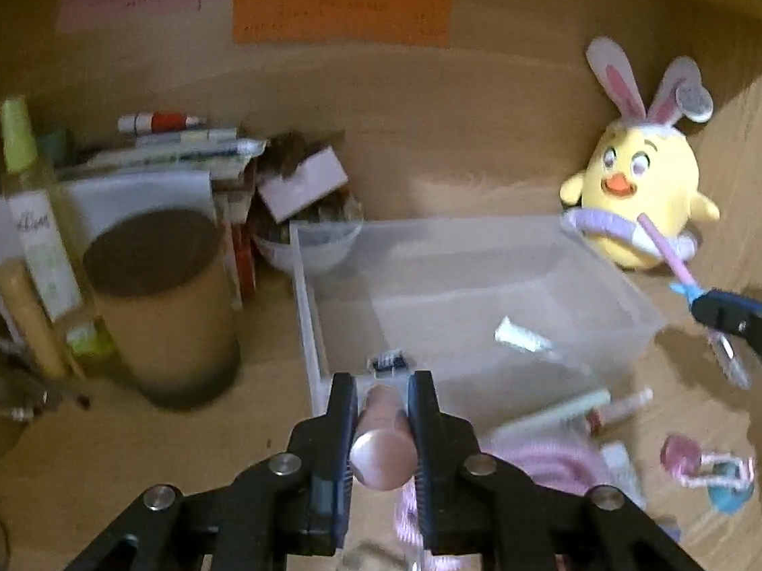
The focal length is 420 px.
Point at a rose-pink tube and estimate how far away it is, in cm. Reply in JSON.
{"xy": [382, 452], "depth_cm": 8.5}
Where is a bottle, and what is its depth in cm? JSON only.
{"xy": [42, 223], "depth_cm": 18.8}
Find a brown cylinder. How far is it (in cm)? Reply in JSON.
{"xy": [163, 304], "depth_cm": 20.2}
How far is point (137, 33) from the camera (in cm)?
27.4
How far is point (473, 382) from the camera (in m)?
0.230
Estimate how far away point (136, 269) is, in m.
0.201
